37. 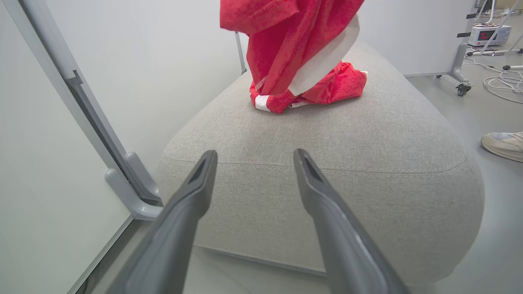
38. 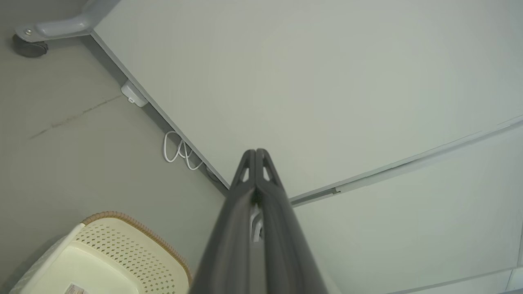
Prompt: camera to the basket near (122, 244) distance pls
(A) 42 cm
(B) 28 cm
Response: A

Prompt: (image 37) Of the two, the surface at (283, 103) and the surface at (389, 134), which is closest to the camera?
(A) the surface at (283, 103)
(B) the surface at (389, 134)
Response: B

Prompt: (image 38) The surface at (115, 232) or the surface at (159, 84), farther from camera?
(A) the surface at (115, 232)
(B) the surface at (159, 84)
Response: B

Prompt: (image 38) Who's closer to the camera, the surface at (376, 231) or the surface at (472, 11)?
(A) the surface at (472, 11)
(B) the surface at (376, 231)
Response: A

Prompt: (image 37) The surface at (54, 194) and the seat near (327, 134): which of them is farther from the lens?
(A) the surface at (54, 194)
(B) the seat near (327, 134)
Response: A

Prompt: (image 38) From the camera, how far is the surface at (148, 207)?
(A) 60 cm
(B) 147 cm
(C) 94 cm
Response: A

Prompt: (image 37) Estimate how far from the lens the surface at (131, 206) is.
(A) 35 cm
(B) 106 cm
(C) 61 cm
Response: C

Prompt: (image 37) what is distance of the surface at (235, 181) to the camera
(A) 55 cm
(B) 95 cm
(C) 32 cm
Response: C

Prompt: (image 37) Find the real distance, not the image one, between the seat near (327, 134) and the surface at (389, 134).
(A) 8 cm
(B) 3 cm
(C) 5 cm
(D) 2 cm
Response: A

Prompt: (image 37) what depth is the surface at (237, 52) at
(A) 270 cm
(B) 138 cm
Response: B

